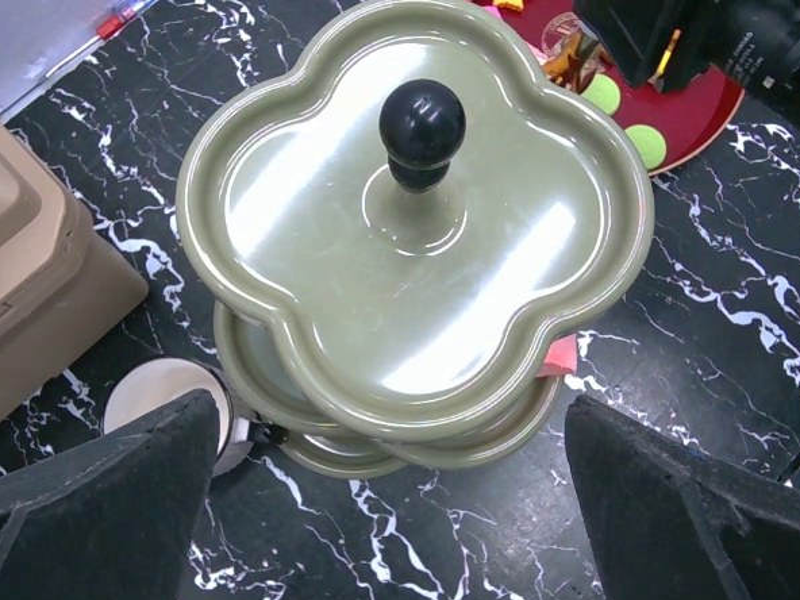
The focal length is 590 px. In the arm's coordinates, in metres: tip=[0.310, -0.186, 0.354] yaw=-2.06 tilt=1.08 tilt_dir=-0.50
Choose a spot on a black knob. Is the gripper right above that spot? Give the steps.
Black knob: pixel (423, 114)
Going straight down, the gripper lands at: (384, 416)
Error right in the image ≈ 0.011 m
Error up in the image ≈ 0.093 m
Image right, in the arm's axes = (cos(yaw), sin(yaw)) = (cos(-2.06), sin(-2.06)) = (-0.470, -0.883)
Image up, in the arm's axes = (-sin(yaw), cos(yaw)) = (0.883, -0.470)
Move = error right × image right + error up × image up = 0.011 × (-0.470, -0.883) + 0.093 × (0.883, -0.470) = (0.077, -0.053) m
Goal = tip + move = (0.310, -0.186) + (0.077, -0.053) = (0.387, -0.239) m
Distance to move = √(0.077² + (-0.053)²) = 0.093 m
Lined up (within 0.02 m)? 0.093 ≥ 0.02, so no
